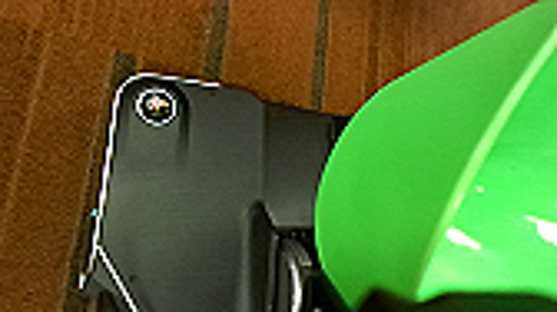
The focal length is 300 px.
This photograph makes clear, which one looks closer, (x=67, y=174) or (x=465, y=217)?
(x=465, y=217)

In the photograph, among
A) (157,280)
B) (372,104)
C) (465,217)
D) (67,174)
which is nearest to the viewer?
(372,104)

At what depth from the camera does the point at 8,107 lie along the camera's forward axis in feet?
1.97

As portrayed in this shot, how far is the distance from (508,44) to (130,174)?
1.443ft

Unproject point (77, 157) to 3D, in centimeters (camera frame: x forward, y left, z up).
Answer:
(64.5, 43.0, -0.3)

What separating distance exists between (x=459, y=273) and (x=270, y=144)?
42.4 centimetres

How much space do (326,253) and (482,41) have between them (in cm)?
10.0

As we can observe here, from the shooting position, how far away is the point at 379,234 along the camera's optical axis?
102 mm

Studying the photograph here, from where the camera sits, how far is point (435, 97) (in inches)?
4.04

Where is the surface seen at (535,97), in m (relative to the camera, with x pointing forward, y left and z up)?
(0.143, -0.122, 0.028)

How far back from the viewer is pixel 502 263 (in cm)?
16.3

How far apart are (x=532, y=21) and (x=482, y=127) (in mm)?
42

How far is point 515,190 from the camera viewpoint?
0.16m

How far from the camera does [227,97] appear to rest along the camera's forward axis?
514mm

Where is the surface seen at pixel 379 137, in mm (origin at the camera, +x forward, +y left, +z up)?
(117, -39, 7)

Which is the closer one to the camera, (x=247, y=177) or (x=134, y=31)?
(x=247, y=177)

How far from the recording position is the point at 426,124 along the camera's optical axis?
100 millimetres

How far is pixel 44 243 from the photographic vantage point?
612mm

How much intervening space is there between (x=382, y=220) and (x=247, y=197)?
0.39 meters

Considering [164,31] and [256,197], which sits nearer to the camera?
[256,197]

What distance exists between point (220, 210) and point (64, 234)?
401 mm

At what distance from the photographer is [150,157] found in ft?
1.45

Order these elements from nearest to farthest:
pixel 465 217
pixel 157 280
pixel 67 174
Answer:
pixel 465 217 < pixel 157 280 < pixel 67 174
